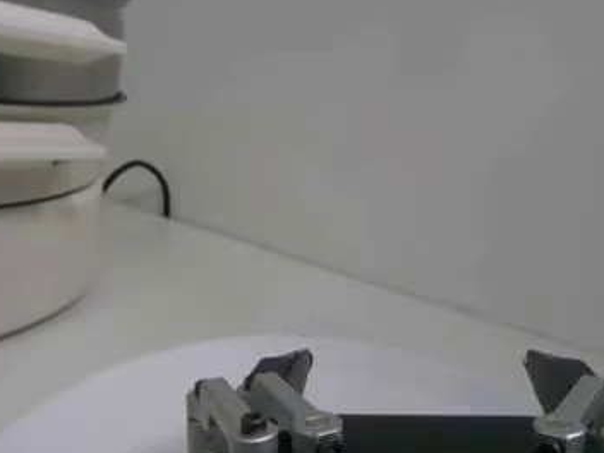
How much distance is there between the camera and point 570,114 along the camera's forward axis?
1.515 ft

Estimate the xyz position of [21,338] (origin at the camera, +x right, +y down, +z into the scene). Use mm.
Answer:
(-175, 71, 388)

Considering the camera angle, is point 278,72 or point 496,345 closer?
point 496,345

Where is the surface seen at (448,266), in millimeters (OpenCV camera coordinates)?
(144, 40, 537)

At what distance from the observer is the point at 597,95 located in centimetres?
44.8

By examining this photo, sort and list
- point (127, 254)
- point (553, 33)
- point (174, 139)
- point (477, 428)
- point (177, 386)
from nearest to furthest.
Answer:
point (477, 428) < point (177, 386) < point (553, 33) < point (127, 254) < point (174, 139)

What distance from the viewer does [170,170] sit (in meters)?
0.670

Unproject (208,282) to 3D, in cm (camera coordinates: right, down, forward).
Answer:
(-8.0, 4.9, 51.6)

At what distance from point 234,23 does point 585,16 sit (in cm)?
34.8

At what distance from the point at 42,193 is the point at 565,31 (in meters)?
0.416

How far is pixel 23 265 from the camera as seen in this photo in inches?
14.49

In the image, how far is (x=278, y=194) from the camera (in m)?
0.610

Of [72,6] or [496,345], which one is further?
[496,345]

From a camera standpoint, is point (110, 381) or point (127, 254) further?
point (127, 254)

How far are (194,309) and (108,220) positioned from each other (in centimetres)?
22.8

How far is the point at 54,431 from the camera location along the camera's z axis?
27.3cm

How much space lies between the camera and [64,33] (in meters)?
0.306

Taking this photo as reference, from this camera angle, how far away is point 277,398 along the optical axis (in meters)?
0.167

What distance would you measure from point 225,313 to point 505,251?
25.9 cm

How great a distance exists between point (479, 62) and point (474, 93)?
1.09 inches

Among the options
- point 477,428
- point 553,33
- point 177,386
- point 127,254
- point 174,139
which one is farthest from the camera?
point 174,139

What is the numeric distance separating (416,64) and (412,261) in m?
0.191

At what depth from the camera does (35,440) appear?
266mm
